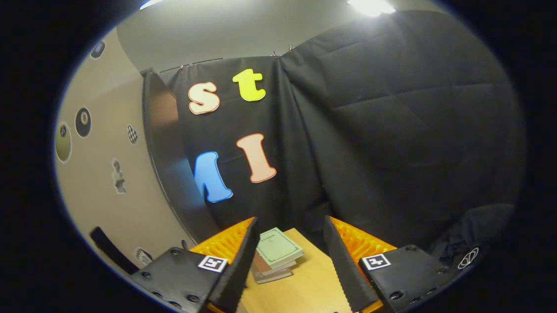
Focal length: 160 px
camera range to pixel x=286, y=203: 957 millimetres
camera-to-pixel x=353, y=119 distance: 675 millimetres
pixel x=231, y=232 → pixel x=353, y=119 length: 739 millimetres
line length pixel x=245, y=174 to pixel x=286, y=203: 341 millimetres
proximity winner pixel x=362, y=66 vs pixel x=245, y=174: pixel x=362, y=66
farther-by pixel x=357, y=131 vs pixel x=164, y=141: 297 millimetres
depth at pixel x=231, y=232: 112 millimetres
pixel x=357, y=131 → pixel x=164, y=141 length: 773 millimetres
